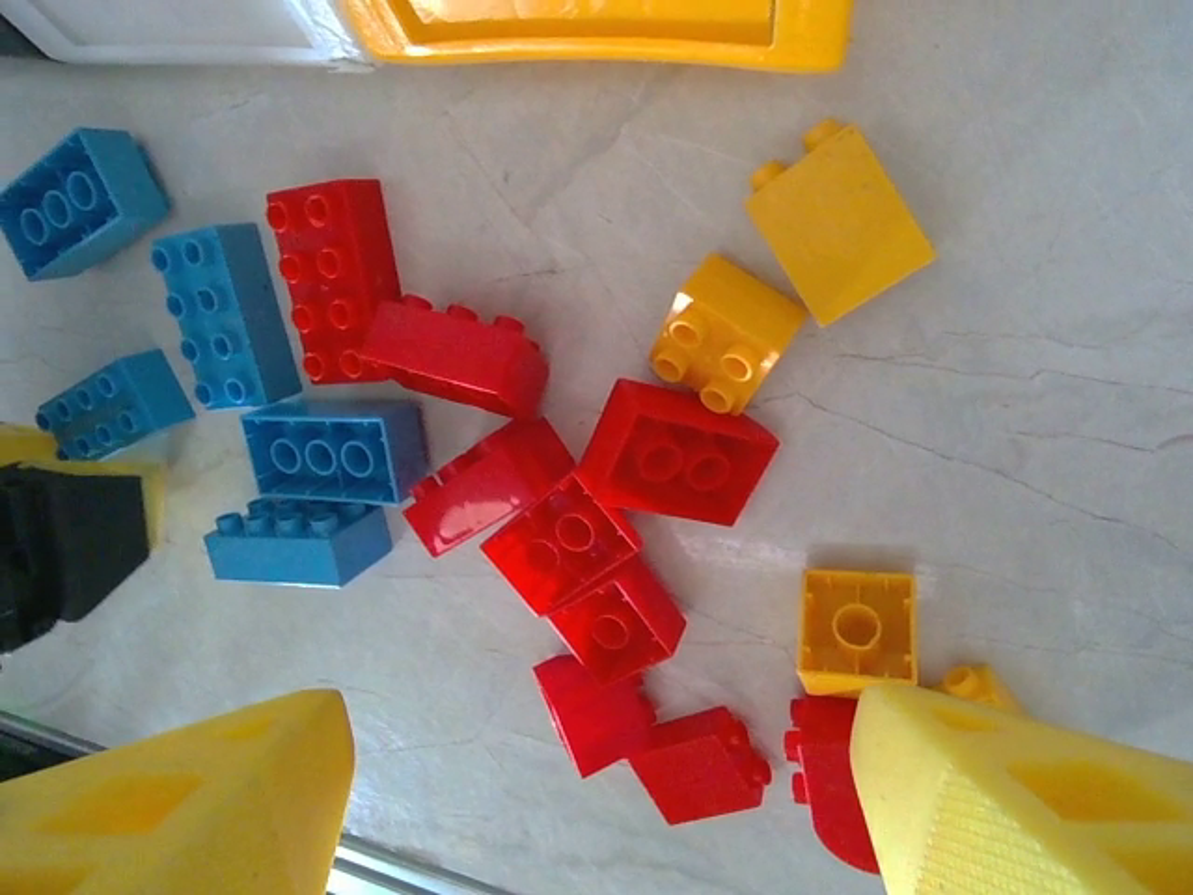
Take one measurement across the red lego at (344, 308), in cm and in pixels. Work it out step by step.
Physical size ~ 6.2 cm
Edge pixels: (319, 183), (359, 380)
Size in the image = sqrt((359 - 319)**2 + (380 - 183)**2) = 201 px
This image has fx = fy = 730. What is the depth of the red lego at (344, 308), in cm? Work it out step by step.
Depth = focal length * physical size / size in the image = 730 * 6.2 / 201 = 22.5 cm
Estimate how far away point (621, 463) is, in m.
0.208
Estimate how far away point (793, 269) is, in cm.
18.7
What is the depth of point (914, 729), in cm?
7.6
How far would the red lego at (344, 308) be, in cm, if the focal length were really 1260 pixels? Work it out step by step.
Depth = focal length * physical size / size in the image = 1260 * 6.2 / 201 = 38.9 cm
